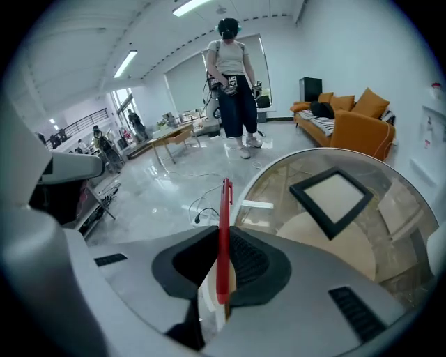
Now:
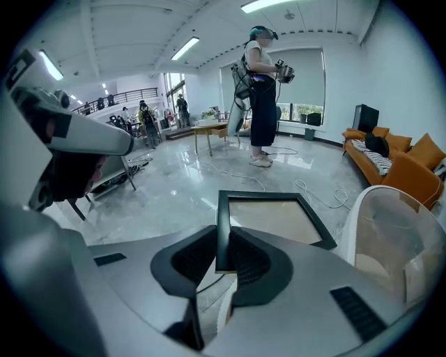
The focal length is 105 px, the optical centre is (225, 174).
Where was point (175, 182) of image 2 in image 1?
[149, 198]
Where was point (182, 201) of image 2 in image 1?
[159, 214]
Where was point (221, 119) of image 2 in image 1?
[178, 124]
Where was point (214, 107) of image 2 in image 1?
[168, 113]
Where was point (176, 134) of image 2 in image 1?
[137, 151]
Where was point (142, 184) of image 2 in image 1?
[119, 211]
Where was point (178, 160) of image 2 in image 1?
[147, 175]
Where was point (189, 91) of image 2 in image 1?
[139, 103]
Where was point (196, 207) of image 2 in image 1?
[171, 214]
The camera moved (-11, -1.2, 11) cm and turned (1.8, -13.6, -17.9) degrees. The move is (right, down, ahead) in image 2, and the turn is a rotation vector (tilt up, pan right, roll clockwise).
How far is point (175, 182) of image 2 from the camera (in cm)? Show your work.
Match in image 1: (149, 198)
Lens distortion: too large to triangulate
Depth by eye ≈ 105.4 cm
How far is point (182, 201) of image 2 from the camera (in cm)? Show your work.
Match in image 1: (159, 214)
Lens distortion: too large to triangulate
Depth by eye ≈ 79.6 cm
